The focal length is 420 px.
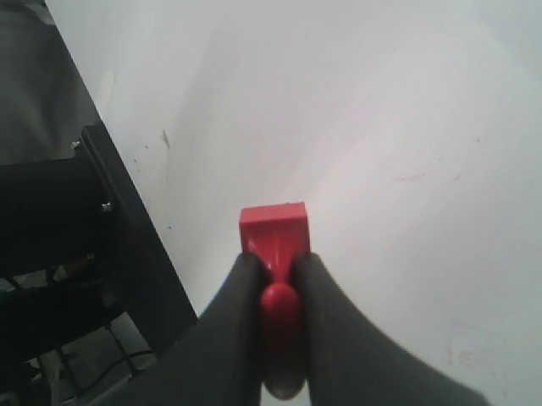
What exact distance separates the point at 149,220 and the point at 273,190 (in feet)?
0.50

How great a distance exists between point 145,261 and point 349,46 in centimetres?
24.4

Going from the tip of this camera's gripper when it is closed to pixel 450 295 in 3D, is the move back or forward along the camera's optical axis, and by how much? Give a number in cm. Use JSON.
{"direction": "forward", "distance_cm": 3.2}

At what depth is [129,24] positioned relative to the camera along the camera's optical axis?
330 millimetres

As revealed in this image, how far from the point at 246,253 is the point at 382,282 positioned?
0.08 m

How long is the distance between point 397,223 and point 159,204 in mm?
200

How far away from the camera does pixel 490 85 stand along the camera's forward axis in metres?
0.14

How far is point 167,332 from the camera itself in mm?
339

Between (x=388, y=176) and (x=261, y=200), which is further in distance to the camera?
(x=261, y=200)

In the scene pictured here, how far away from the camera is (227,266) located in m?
0.26

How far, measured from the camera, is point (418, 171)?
0.519 feet

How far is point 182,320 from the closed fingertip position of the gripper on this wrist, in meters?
0.22

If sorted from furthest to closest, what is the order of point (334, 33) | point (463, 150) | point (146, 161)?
point (146, 161) > point (334, 33) > point (463, 150)

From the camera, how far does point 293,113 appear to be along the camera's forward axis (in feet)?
0.67

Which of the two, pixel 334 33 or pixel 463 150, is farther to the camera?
pixel 334 33

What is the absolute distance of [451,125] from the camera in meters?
0.15

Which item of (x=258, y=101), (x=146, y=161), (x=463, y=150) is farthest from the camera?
(x=146, y=161)

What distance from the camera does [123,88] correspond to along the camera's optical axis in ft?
1.13

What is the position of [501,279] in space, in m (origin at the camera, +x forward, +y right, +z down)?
(0.139, 0.076, 0.032)

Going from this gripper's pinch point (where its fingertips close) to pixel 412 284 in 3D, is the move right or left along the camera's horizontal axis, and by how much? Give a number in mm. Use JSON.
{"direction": "right", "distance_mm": 56}

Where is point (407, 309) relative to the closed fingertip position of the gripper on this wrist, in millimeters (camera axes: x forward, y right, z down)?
(45, 55, 17)

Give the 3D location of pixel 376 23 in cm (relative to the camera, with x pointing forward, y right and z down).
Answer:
(16.8, 4.3, -6.4)

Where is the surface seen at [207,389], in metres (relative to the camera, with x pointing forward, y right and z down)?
(0.064, -0.009, 0.031)

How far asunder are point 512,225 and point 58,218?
337 millimetres

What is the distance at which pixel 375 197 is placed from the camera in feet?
0.57

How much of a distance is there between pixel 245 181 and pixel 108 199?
0.596 feet
